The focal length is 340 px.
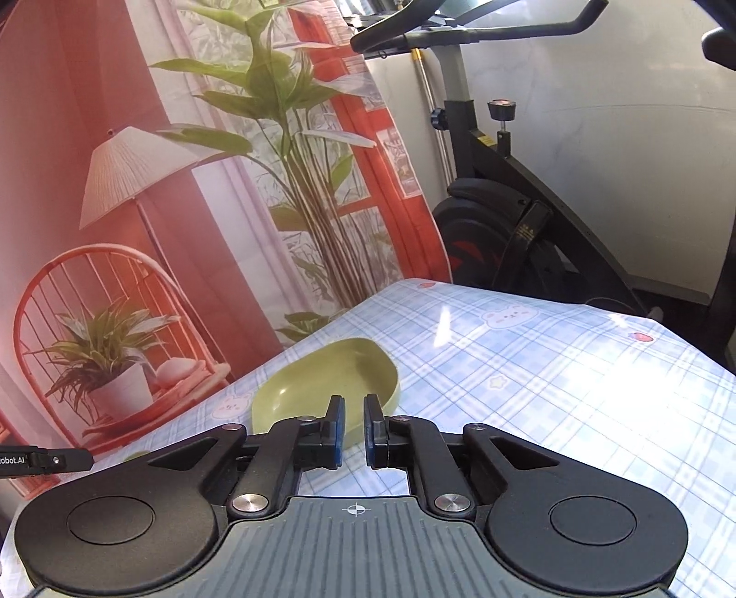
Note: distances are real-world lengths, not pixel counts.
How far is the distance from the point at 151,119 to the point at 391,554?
654mm

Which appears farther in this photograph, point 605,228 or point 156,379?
point 605,228

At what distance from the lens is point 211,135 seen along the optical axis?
1.637 ft

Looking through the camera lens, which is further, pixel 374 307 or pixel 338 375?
pixel 374 307

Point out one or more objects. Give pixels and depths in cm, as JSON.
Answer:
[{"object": "tablecloth", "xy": [575, 391], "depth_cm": 23.1}, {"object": "exercise bike", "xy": [529, 239], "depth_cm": 57.5}]

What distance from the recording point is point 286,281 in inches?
25.25

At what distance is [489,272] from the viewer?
29.97 inches

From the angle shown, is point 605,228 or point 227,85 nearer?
point 227,85

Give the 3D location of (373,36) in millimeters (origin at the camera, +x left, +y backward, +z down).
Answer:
(-32, -375, -415)

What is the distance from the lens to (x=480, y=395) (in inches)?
10.88

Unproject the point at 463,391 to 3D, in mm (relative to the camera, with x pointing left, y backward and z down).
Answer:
(-99, -289, 62)

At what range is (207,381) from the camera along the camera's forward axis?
63.4 centimetres

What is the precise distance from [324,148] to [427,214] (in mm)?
249

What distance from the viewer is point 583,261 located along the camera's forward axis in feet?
1.69

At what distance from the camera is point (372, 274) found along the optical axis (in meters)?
0.69

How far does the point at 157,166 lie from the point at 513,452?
622 mm

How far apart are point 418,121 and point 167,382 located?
3.287 feet

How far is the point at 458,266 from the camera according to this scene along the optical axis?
0.85 metres
